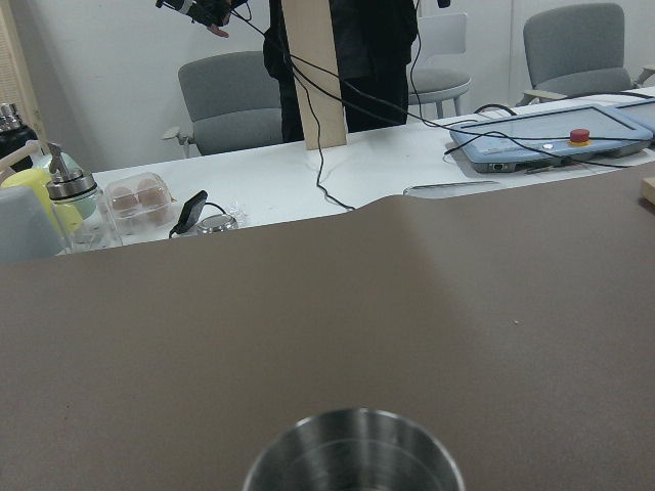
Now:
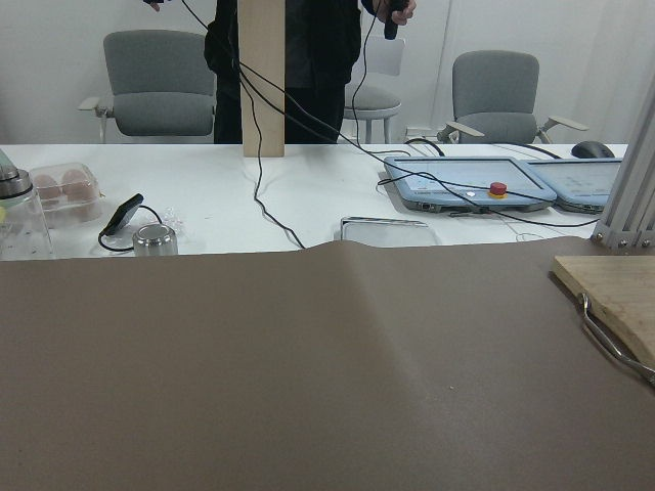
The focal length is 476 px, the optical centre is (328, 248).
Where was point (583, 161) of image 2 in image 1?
out of view
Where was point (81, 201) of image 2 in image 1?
[154, 206]
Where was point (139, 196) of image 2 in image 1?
[203, 193]
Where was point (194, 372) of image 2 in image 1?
[237, 329]
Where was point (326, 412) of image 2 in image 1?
[372, 355]
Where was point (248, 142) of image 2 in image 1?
[309, 135]
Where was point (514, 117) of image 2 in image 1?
[601, 73]
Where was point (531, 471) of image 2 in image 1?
[618, 401]
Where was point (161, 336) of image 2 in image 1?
[208, 300]
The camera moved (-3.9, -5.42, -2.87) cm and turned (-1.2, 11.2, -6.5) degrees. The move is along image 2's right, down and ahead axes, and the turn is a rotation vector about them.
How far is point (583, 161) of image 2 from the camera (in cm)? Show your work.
In image 1: out of view, so can't triangulate
Depth ≈ 107.4 cm
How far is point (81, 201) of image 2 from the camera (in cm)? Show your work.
In image 1: (154, 206)
Lens distortion: small
Without the rotation = (154, 206) rotated by (1.2, -11.2, 6.5) degrees = (46, 164)
Parallax in y = 164 - 201 = -37 px
Pixels from centre = 164 - 248 = -84 px
Depth = (focal length × move down - pixels from centre × move ahead) / parallax = (476 × (-5.42) - (-84) × (-2.87)) / (-37) = (-2579.92 - 241.08) / (-37) = -2821 / (-37) = 76.2 cm
